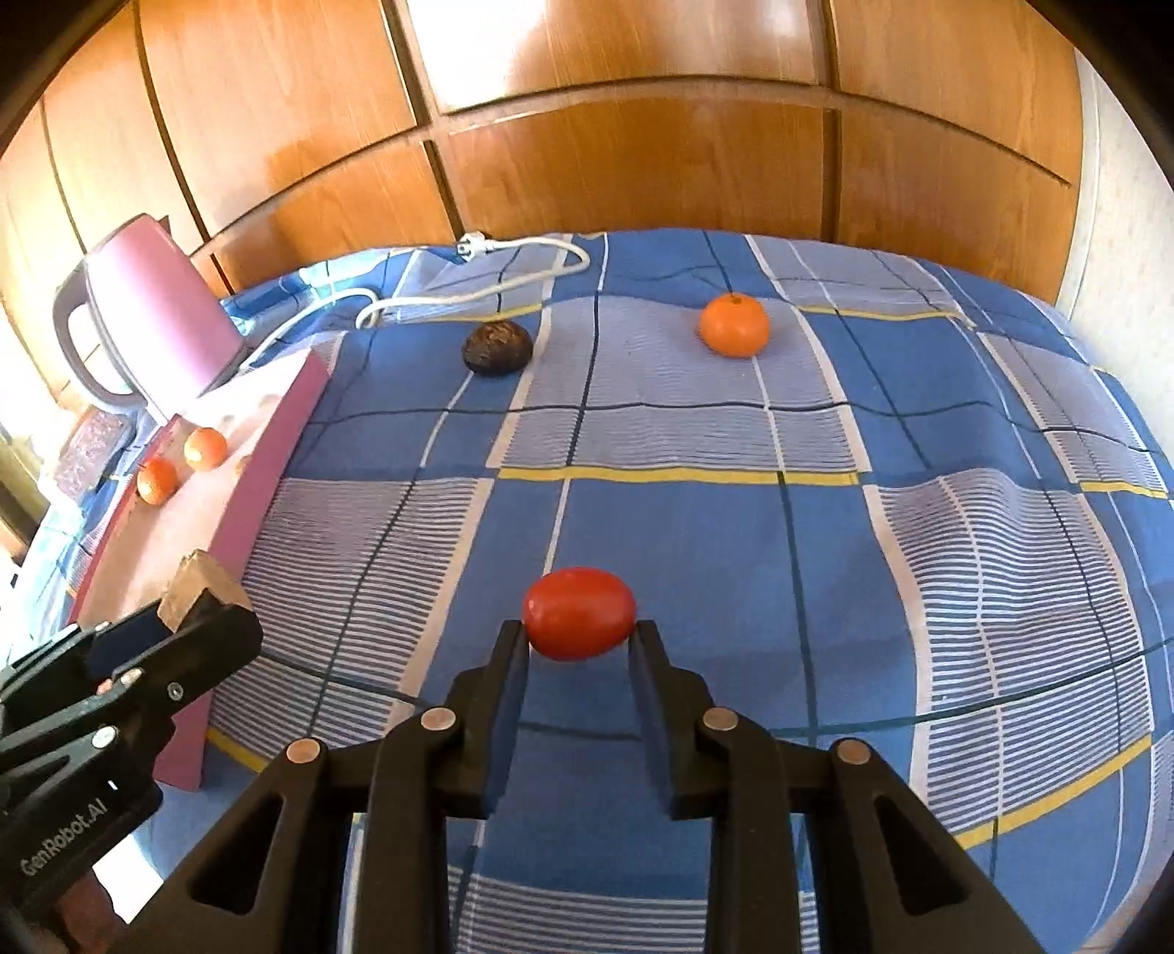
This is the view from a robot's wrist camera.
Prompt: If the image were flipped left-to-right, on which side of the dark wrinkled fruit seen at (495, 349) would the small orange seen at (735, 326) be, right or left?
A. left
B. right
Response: A.

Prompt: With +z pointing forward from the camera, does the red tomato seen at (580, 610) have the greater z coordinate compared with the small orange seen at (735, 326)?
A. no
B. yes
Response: A.

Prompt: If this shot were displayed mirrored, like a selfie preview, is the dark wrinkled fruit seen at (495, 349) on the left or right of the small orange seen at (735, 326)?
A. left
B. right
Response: B.

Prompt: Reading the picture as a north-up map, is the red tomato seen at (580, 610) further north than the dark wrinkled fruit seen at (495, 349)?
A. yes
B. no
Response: B.

